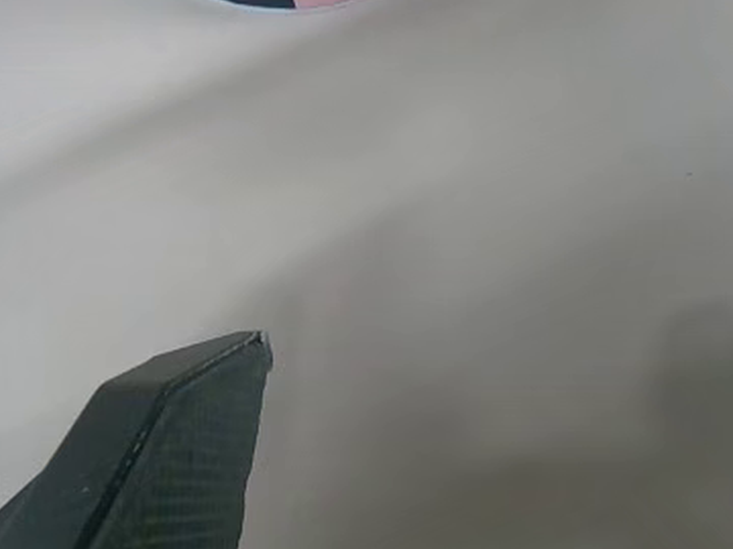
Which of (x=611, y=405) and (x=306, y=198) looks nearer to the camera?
(x=611, y=405)

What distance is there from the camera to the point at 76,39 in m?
0.166

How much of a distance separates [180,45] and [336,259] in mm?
59

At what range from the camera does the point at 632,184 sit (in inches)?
5.18

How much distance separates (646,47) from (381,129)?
5.1cm

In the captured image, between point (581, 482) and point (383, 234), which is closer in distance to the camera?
point (581, 482)

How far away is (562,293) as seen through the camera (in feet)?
0.404

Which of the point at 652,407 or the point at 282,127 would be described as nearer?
the point at 652,407

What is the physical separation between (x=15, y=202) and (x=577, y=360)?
9.9 centimetres

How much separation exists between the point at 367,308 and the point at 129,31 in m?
0.079

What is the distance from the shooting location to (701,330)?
11.6cm

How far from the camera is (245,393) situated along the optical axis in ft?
0.304

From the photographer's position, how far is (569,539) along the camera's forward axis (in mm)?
103

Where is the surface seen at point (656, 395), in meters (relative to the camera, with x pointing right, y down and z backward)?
(0.042, 0.018, -0.112)

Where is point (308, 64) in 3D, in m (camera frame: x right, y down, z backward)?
(-0.010, -0.039, -0.155)

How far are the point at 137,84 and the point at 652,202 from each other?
0.096 m

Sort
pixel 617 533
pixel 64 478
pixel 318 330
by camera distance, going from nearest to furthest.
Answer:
pixel 64 478, pixel 617 533, pixel 318 330

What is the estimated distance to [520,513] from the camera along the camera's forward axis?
0.105 metres

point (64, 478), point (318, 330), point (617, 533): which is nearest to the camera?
point (64, 478)

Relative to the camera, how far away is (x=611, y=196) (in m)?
0.131

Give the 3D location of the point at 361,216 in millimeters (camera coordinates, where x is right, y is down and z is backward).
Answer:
(-1, -10, -136)

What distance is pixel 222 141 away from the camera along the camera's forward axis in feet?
0.485

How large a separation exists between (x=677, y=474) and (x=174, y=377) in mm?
69
